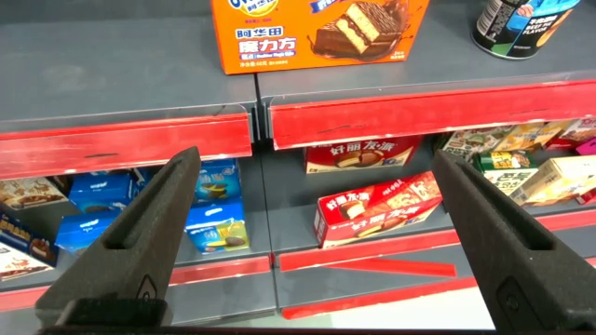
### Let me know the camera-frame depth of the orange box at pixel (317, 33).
around 10.9 inches

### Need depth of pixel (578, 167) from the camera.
around 22.3 inches

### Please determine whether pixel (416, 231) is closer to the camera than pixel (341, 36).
no

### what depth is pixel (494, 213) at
around 3.5 inches

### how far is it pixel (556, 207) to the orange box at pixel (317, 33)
around 28.3 inches

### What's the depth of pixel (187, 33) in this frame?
around 12.9 inches

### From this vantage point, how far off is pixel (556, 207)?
around 26.1 inches

